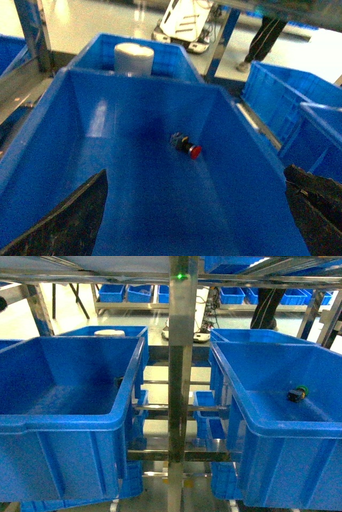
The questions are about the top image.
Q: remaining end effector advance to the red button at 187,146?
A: 37.4 cm
